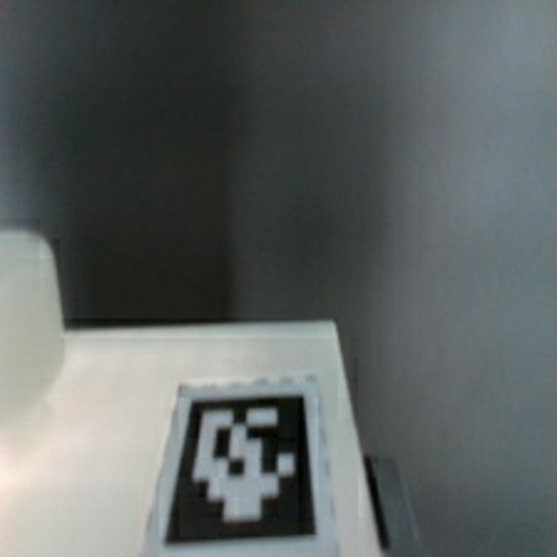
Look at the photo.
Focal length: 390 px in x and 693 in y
### Distance of the point at (443,210) from the lens?
11.8 cm

### Looking at this photo, what's the depth of the point at (326,53)?
10.7 cm

### I'd like to know the distance between the point at (443,210) and the point at (326,53).
4.4 cm

### Is the point at (339,282) more distant from the camera than 20 cm? Reply YES or NO.
NO

### How far back from the lens is the point at (170,244)?
11.5 cm

### What's the depth to the point at (309,172)?
11.3 cm

### distance camera the point at (471,38)
10.8 cm

### What's the depth of the point at (75,115) in this frame?
10.6 cm

